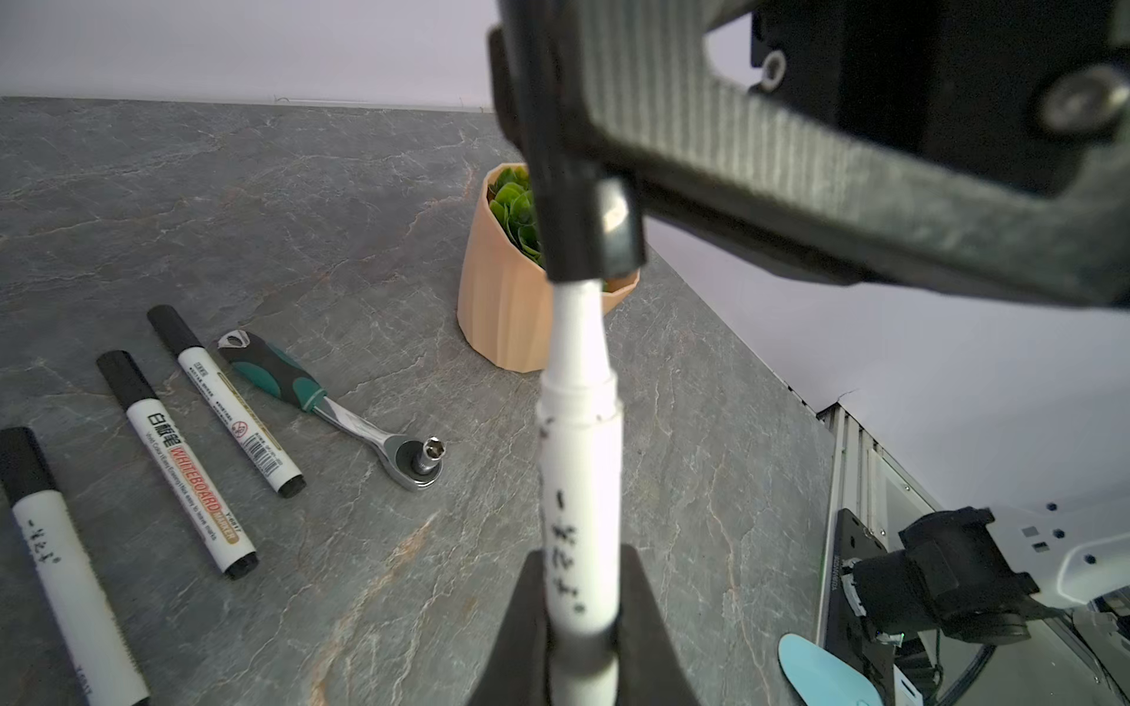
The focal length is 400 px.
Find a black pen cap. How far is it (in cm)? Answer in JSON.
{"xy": [131, 388], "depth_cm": 21.4}
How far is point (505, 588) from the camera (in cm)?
25.7
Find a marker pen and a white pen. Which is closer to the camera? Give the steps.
Marker pen: pixel (213, 520), depth ≈ 19.8 cm
White pen: pixel (245, 428), depth ≈ 22.7 cm
Comparison: 19.8 < 22.7
Closer to the camera: marker pen
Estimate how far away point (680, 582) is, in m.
0.324
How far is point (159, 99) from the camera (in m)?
0.345
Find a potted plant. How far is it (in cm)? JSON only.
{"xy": [504, 285], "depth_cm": 28.0}
